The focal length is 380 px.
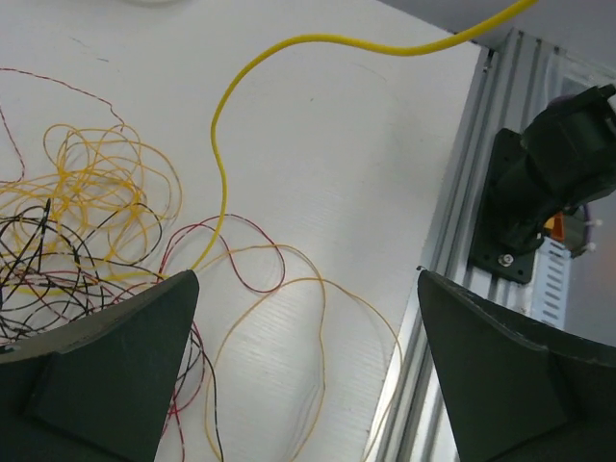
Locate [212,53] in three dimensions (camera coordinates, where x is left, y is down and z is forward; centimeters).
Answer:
(10.2, -23.6, 46.8)

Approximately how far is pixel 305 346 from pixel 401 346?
0.095m

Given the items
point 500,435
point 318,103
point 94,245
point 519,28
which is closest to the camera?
point 500,435

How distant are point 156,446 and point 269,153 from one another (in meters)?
0.347

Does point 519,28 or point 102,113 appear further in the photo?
point 519,28

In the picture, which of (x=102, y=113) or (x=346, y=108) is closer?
(x=102, y=113)

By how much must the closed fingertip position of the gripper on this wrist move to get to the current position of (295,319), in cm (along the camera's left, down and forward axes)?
(-0.2, 5.5, 20.9)

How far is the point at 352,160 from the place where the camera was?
1.434 feet

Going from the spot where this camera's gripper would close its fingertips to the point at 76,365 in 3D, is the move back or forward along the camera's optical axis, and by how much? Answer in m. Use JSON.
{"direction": "back", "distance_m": 0.073}

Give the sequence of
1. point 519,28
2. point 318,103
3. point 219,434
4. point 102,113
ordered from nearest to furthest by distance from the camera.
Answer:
point 219,434, point 102,113, point 318,103, point 519,28

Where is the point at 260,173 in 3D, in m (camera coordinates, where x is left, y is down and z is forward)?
(0.038, -0.075, 0.411)

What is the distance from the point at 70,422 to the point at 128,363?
2.3cm

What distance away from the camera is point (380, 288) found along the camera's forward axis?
1.256 feet

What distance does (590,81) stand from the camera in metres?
0.552

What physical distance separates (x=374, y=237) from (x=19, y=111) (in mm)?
395

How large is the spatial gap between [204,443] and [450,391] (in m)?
0.258

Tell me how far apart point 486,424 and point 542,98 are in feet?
1.910

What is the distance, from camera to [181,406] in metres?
0.317

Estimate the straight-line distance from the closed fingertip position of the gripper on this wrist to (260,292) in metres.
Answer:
0.216

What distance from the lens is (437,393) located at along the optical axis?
350 mm

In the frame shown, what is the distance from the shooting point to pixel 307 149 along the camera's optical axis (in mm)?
433

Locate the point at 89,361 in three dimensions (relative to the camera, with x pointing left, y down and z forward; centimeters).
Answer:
(4.3, 2.5, 8.1)

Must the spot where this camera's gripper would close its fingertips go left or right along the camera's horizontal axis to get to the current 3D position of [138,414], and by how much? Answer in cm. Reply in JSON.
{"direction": "left", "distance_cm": 4.0}

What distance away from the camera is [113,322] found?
3.75 inches

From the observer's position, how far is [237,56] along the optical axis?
472mm

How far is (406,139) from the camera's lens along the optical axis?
1.513 ft

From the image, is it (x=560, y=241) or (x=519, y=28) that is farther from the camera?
(x=519, y=28)
